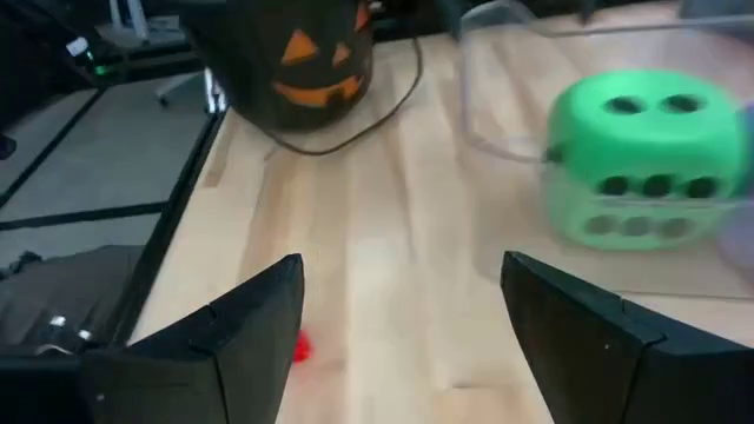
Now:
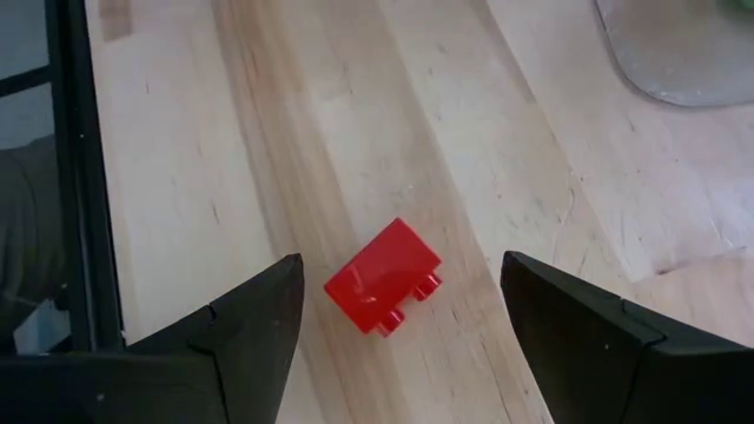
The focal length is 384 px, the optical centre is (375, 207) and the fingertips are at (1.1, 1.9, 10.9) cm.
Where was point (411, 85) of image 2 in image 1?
[346, 243]
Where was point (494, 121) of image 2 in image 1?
[386, 271]
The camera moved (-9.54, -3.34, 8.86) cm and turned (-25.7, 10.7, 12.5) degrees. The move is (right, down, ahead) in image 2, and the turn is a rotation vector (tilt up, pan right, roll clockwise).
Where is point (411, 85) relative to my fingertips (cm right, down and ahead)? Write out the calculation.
Same point in image 1: (346, 243)
Lens distortion: small
With the camera's turn undone = (346, 243) rotated by (25.7, -10.7, -12.5) degrees = (257, 79)
Parallax in x = 257 − 411 = -154 px
Pixels from centre = 257 − 375 = -118 px
Depth = (focal length × move right − pixels from centre × move ahead) / parallax = (384 × (-9.54) − (-118) × 8.86) / (-154) = (-3663.36 − (-1045.48)) / (-154) = -2617.88 / (-154) = 17.0 cm
Right of the camera = (x − centre x) × depth / focal length = (411 − 375) × 17.0 / 384 = 1.6 cm
Down from the camera = (y − centre y) × depth / focal length = (85 − 207) × 17.0 / 384 = -5.4 cm
From the fingertips = (right, down, depth) − fingertips = (1.6, -5.4, 17.0) − (1.1, 1.9, 10.9) = (0.5, -7.3, 6.1) cm
Would closing now pinch that exact spot? no
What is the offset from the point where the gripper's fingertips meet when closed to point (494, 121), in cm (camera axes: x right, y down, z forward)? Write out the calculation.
Same point in image 1: (386, 271)
Lens distortion: small
With the camera's turn undone = (386, 271) rotated by (25.7, -10.7, -12.5) degrees = (307, 100)
Parallax in x = 307 − 494 = -187 px
Pixels from centre = 307 − 375 = -68 px
Depth = (focal length × move right − pixels from centre × move ahead) / parallax = (384 × (-9.54) − (-68) × 8.86) / (-187) = (-3663.36 − (-602.48)) / (-187) = -3060.88 / (-187) = 16.4 cm
Right of the camera = (x − centre x) × depth / focal length = (494 − 375) × 16.4 / 384 = 5.1 cm
Down from the camera = (y − centre y) × depth / focal length = (121 − 207) × 16.4 / 384 = -3.7 cm
From the fingertips = (right, down, depth) − fingertips = (5.1, -3.7, 16.4) − (1.1, 1.9, 10.9) = (4.0, -5.6, 5.5) cm
Would closing now pinch that exact spot? no
